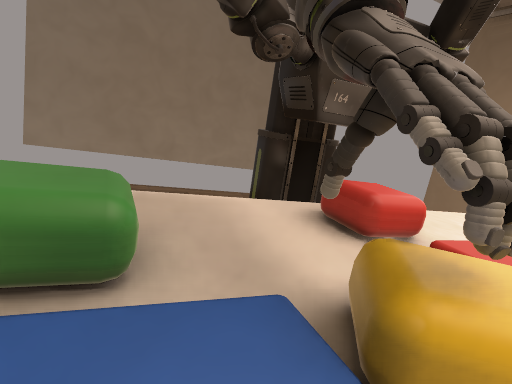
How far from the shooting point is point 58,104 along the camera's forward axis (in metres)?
4.669

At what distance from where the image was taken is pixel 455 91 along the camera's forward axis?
5.11 inches

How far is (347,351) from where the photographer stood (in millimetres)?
157

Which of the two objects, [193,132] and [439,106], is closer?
[439,106]

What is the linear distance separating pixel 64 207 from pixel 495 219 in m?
0.179

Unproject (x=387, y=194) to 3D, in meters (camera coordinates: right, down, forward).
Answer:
(0.142, 0.003, 0.347)

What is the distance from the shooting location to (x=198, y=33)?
517.4 centimetres

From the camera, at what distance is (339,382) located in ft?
0.352

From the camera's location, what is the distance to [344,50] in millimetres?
168

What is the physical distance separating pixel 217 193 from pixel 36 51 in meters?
3.252

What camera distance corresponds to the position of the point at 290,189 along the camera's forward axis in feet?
2.890

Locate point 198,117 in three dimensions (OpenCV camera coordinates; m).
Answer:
(-0.986, -1.278, 5.528)

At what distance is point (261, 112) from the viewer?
235.00 inches

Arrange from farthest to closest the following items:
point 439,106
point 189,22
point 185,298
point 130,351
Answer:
1. point 189,22
2. point 185,298
3. point 439,106
4. point 130,351

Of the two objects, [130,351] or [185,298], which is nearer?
[130,351]

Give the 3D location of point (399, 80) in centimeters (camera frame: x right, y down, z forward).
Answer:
(6.0, -4.7, 13.6)

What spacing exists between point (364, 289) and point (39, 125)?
5.591 meters

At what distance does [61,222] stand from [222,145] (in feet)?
18.937

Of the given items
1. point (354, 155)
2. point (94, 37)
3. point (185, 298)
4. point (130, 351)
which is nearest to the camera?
point (130, 351)

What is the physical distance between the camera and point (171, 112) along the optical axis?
5.328 m

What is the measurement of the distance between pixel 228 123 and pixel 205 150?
2.087ft

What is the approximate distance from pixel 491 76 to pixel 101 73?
5192 millimetres

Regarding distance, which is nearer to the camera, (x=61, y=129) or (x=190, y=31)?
(x=61, y=129)
